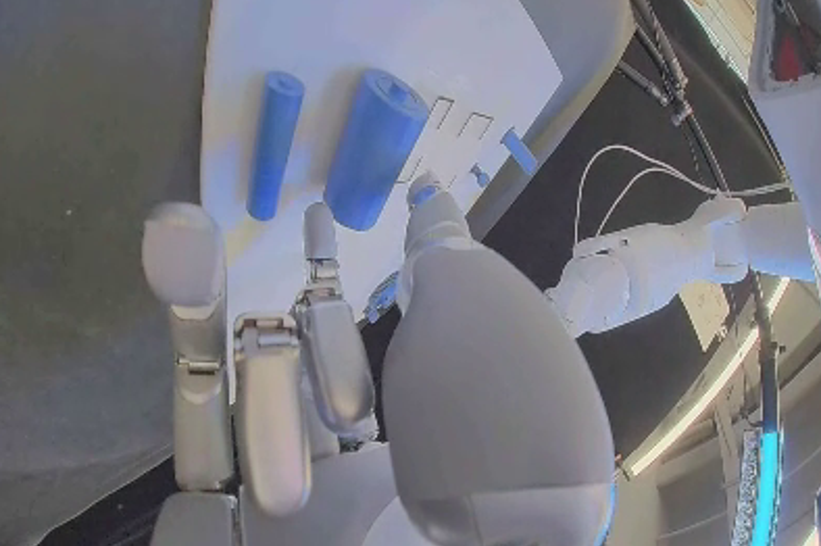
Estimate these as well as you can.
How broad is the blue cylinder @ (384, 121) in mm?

29 millimetres

